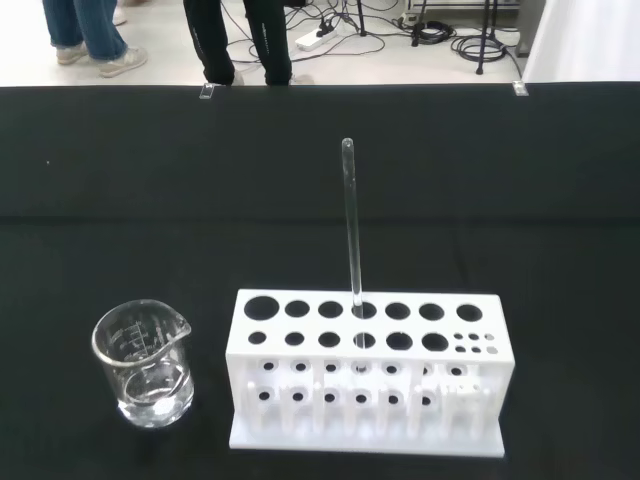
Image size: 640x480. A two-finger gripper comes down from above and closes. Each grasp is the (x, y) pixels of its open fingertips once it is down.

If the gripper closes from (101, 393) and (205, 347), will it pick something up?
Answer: Yes

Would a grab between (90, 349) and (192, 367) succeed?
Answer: Yes

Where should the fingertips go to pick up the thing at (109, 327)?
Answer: [[90, 369], [198, 330]]

